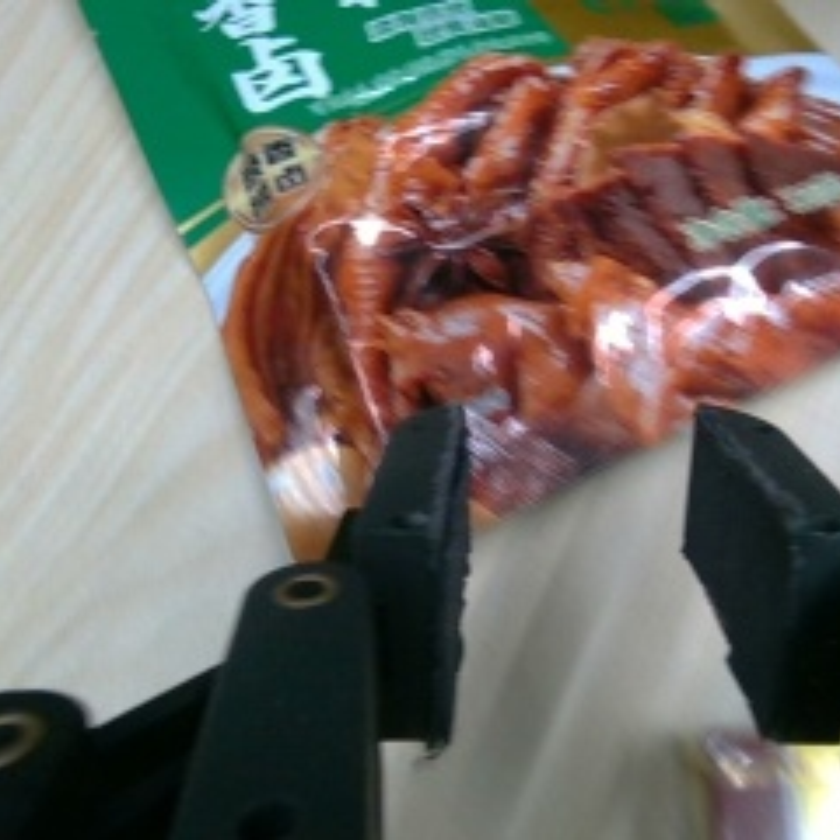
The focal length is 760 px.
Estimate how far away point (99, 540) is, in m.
0.15
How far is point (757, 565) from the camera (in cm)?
8.1
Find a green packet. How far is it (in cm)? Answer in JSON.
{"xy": [554, 215], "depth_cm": 16.1}
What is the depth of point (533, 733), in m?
0.13
